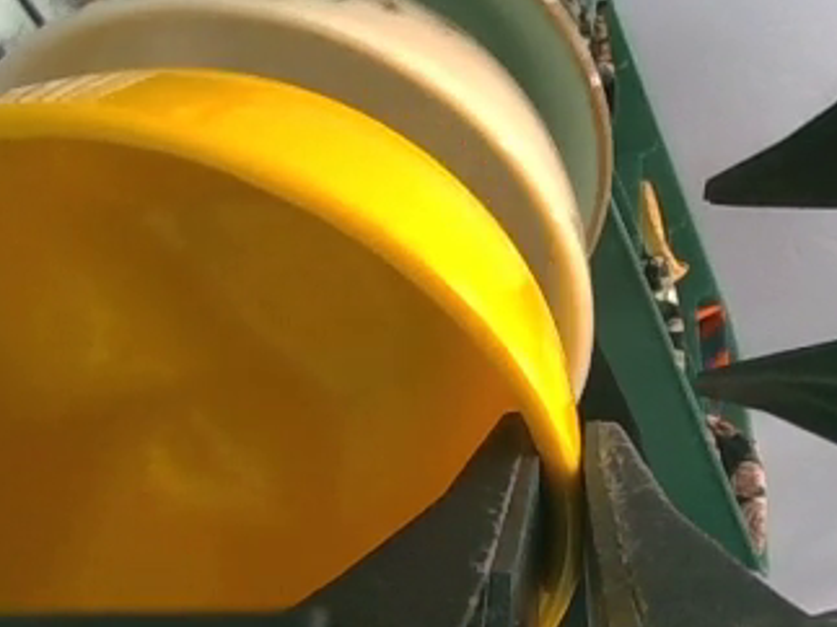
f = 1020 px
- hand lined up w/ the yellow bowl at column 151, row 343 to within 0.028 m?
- No
